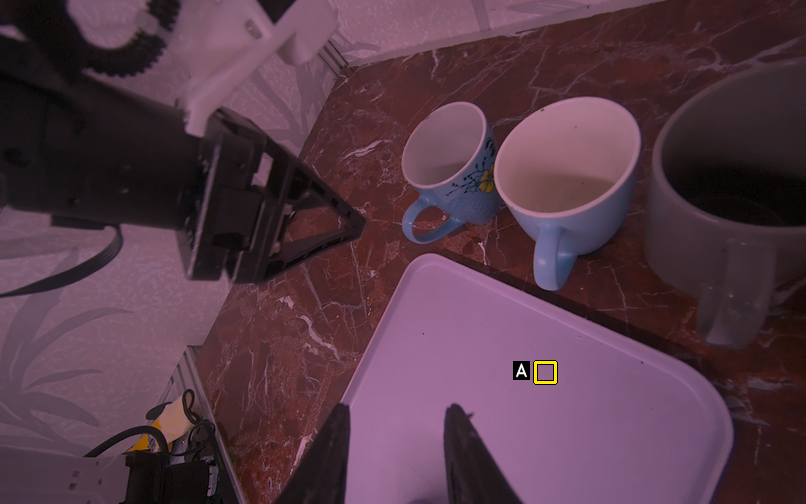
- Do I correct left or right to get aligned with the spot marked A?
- Right.
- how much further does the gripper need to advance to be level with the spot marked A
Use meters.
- 0.107m.
